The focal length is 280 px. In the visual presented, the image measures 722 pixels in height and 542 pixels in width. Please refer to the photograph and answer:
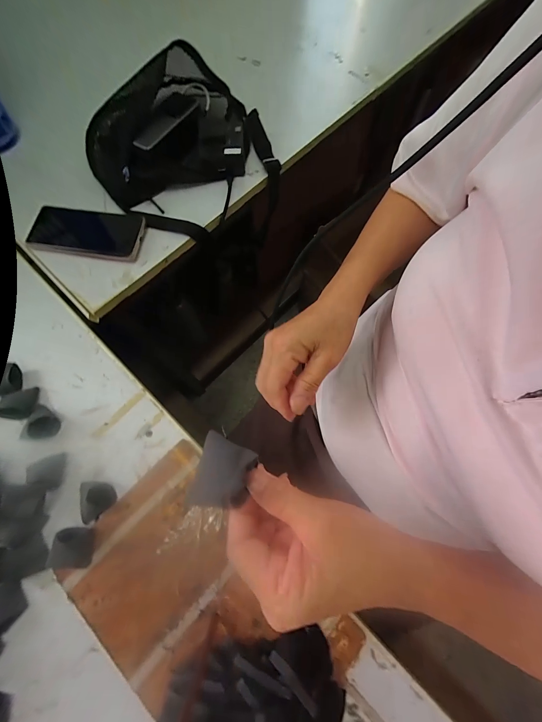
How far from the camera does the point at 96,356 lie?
367 millimetres

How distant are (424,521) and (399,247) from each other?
27.0 cm

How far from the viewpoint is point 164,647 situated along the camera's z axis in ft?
0.873

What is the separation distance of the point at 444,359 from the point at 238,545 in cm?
17.3

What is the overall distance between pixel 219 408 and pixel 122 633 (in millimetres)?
825

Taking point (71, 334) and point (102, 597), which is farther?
point (71, 334)

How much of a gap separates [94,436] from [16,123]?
0.551m

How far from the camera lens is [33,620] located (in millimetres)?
278

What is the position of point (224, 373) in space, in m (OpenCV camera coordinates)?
(-0.187, 0.051, 1.132)

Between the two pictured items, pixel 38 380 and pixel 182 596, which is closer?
pixel 182 596

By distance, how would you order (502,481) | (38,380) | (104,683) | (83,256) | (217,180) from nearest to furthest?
(502,481) → (104,683) → (38,380) → (83,256) → (217,180)

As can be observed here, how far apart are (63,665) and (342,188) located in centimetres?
124.2

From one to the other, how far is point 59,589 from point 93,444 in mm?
141

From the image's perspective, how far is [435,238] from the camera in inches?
8.88

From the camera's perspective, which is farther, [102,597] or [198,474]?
[102,597]

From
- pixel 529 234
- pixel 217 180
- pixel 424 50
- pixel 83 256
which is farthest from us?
pixel 424 50

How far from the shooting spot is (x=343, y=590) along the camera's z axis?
0.142 meters

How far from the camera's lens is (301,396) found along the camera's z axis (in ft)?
0.791

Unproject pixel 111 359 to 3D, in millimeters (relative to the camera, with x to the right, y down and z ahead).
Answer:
(-210, -2, 368)

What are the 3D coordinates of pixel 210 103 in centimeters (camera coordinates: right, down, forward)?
(-10.6, -45.1, 48.8)

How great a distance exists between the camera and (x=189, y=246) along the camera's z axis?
42.8cm

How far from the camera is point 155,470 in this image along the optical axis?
316 millimetres

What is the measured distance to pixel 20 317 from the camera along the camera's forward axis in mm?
395
